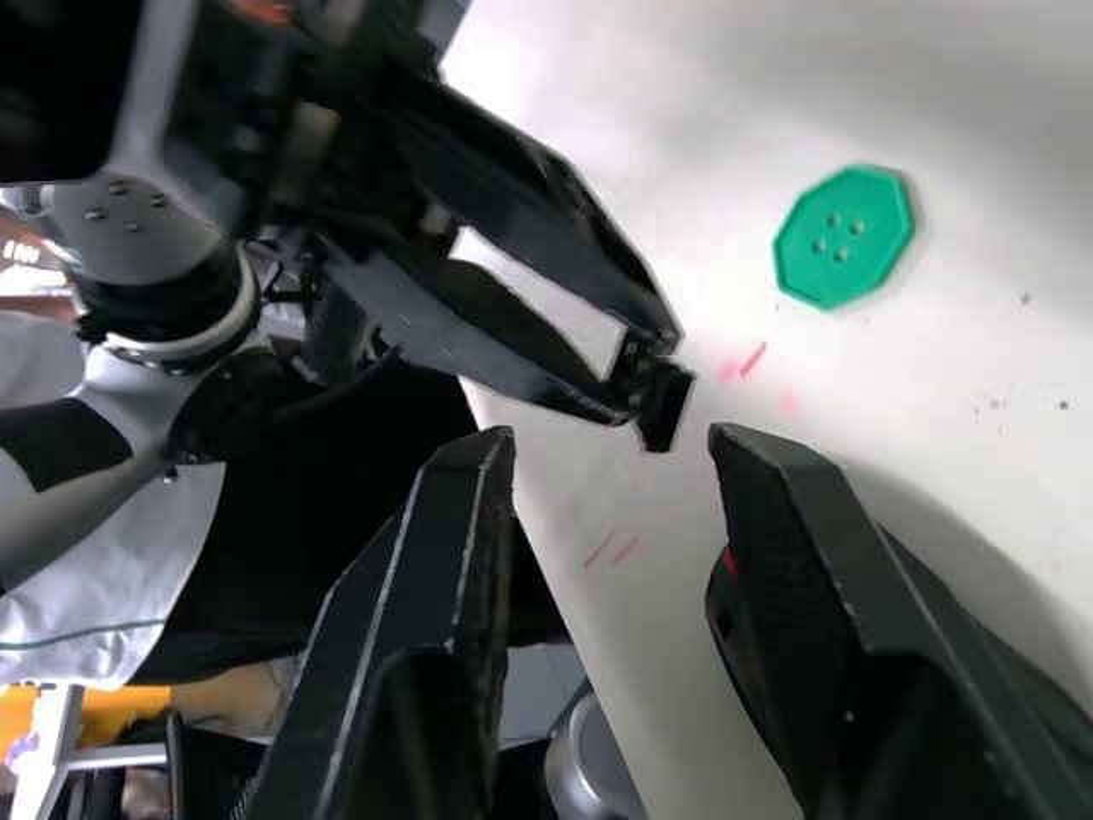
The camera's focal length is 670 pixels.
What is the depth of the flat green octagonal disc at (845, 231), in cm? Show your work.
Real size ≈ 4.5 cm
Endpoints: (806, 301), (882, 169)
Size in the image = √((882 - 806)² + (301 - 169)²) = 152 px
Distance = focal length × real size / size in the image = 670 × 4.5 / 152 = 19.8 cm
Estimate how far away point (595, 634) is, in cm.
25.8
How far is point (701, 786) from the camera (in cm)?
20.4
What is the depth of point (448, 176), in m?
0.12
